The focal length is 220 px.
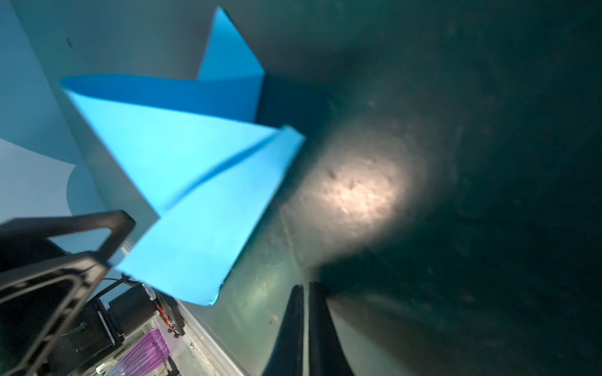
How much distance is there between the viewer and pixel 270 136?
69 mm

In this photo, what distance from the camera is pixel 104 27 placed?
0.145 m

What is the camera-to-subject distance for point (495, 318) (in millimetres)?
56

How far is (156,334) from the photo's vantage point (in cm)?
35.1

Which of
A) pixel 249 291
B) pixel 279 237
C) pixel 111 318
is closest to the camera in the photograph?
pixel 279 237

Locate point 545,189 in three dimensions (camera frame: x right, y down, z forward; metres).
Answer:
(0.045, 0.000, 0.041)

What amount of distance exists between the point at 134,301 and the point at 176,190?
1.357ft

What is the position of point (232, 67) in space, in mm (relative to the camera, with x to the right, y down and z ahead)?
(-25, -41, 77)

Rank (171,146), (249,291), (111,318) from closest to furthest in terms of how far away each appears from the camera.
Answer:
(171,146)
(249,291)
(111,318)

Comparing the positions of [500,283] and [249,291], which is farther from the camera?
[249,291]

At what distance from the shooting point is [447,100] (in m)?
0.045

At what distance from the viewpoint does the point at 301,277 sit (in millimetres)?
105

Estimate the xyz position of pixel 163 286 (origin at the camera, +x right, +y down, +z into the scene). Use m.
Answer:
(-0.082, 0.054, 0.134)

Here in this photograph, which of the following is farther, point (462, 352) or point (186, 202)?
point (186, 202)

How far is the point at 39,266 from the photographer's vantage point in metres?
0.112

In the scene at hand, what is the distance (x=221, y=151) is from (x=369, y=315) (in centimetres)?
7.7

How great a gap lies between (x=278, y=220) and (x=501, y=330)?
0.076m

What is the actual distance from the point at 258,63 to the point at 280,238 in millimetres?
69

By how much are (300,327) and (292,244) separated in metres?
0.032

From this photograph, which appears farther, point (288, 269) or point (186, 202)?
point (288, 269)

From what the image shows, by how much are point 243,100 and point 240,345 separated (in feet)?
0.715

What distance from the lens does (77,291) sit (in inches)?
4.90

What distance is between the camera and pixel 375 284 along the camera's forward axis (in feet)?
0.253
